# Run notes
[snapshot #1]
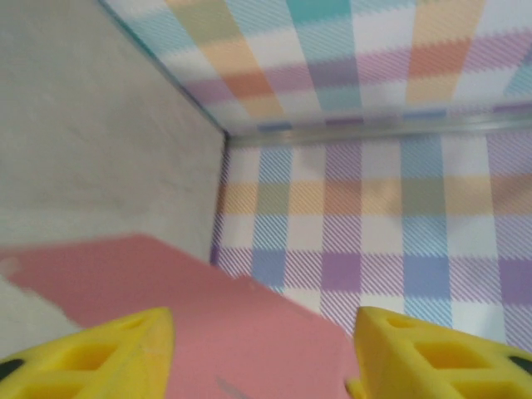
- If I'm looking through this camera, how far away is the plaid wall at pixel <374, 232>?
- 74.2 cm
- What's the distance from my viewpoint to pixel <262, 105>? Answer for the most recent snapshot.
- 74.8 cm
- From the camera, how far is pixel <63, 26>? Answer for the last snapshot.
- 41.3 cm
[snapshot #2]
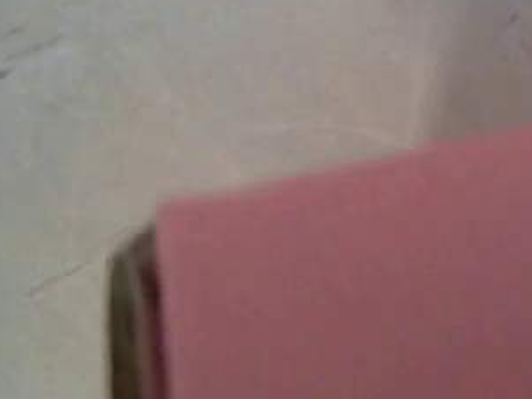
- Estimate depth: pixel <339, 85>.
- 10.5 cm
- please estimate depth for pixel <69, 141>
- 9.8 cm
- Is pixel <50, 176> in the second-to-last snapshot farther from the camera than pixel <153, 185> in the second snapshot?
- Yes
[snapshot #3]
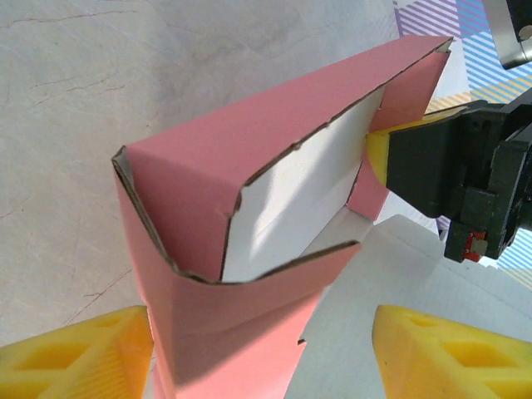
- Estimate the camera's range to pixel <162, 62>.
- 19.3 cm
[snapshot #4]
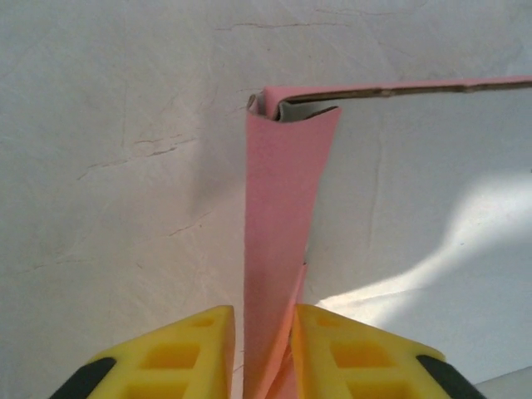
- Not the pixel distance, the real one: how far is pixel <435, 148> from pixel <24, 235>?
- 17.3 cm
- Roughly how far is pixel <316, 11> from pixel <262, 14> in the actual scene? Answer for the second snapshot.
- 0.8 cm
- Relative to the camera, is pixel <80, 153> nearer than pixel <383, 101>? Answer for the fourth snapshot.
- Yes
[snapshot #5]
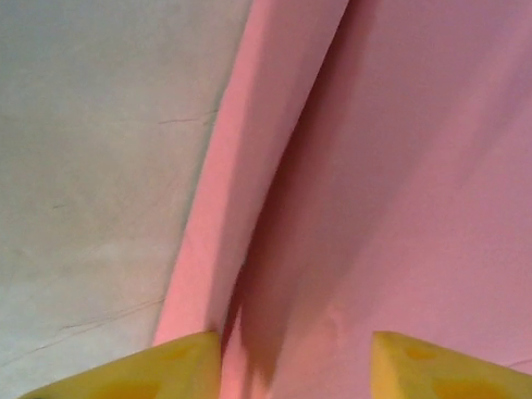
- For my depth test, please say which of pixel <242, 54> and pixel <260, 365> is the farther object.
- Pixel <260, 365>
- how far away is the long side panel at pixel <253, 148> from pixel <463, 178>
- 8.5 cm
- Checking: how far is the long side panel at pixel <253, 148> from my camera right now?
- 10.0 cm
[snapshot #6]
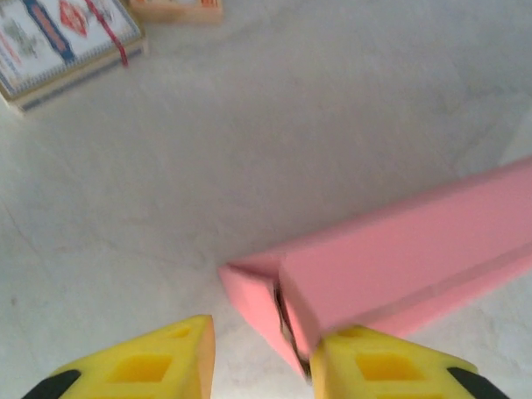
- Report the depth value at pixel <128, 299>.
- 20.0 cm
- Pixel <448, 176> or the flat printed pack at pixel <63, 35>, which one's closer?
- The flat printed pack at pixel <63, 35>
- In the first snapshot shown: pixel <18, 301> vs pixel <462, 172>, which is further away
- Pixel <462, 172>
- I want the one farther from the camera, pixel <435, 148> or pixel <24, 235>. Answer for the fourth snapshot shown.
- Pixel <435, 148>
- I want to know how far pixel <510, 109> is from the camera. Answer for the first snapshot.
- 68.0 cm
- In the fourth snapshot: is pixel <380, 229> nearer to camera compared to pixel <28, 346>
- No
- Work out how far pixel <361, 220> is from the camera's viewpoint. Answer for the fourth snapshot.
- 14.2 cm
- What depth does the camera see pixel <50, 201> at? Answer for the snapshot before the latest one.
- 8.9 cm
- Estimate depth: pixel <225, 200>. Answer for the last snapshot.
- 22.4 cm
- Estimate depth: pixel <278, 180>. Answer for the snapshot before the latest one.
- 10.8 cm
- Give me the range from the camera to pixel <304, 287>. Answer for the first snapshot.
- 76.3 cm
